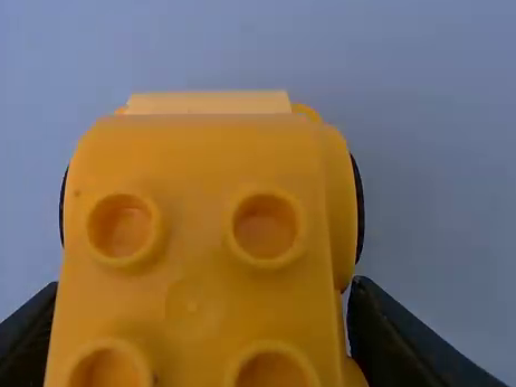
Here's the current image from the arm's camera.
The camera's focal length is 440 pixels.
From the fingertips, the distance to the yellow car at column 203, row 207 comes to 1.6 inches.
